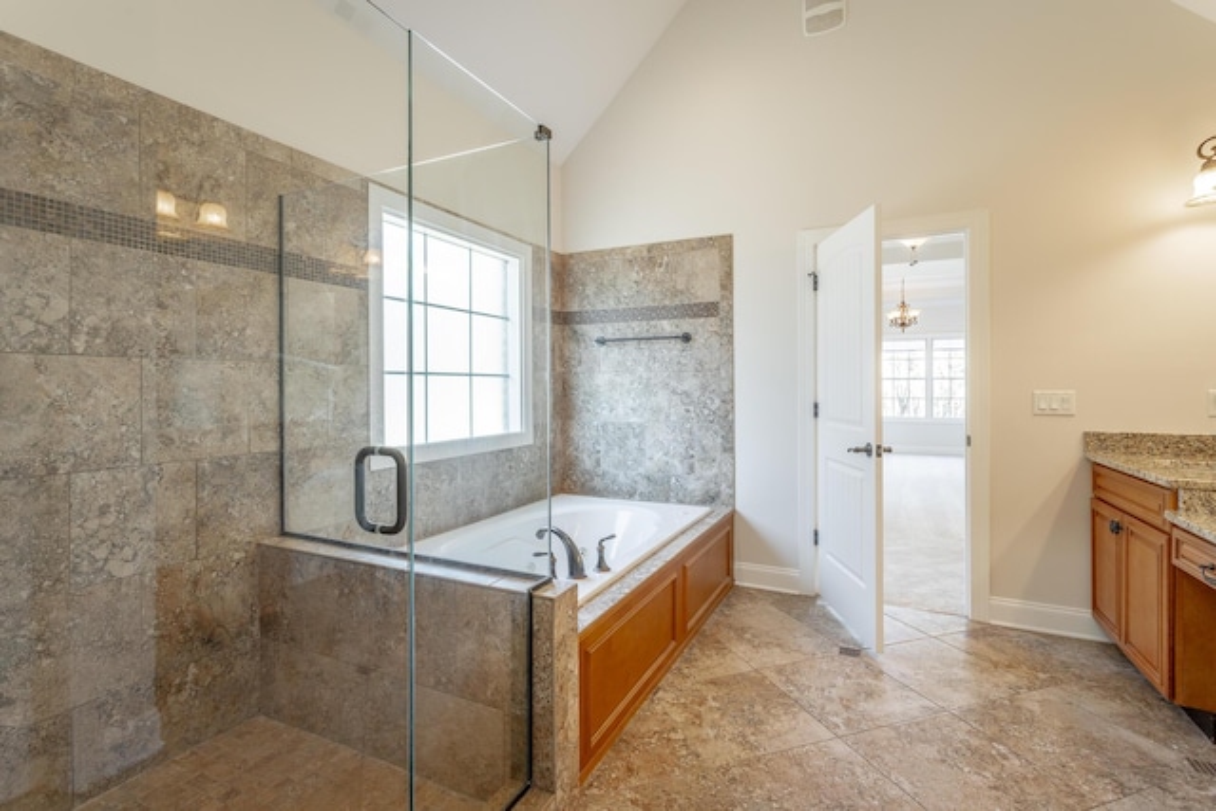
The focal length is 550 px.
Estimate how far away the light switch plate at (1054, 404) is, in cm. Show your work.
Opposite edges: (1032, 403), (1076, 403)
Real size ≈ 20.3 cm
Apparent size = 1076 − 1032 = 44 px
Depth = focal length × real size / apparent size = 550 × 20.3 / 44 = 253.8 cm
